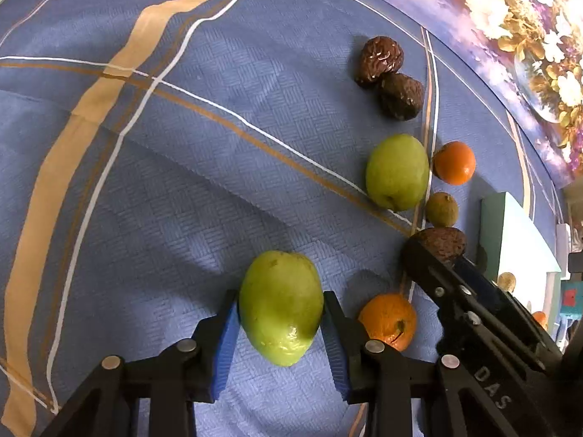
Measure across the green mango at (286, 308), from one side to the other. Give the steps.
Physical span ≈ 3.5 cm
Opposite edges: (238, 299), (320, 316)
Apparent span = √((320 − 238)² + (316 − 299)²) = 84 px
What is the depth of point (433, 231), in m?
0.14
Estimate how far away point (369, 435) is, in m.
0.05
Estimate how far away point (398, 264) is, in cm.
15.2
